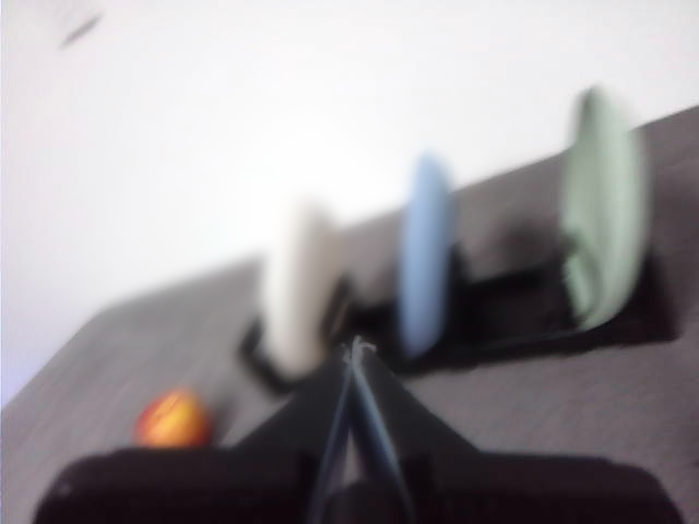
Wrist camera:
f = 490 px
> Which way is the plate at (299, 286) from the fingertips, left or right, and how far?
For the plate at (299, 286): 52 mm left.
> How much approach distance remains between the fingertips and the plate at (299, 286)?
About 293 mm along the axis.
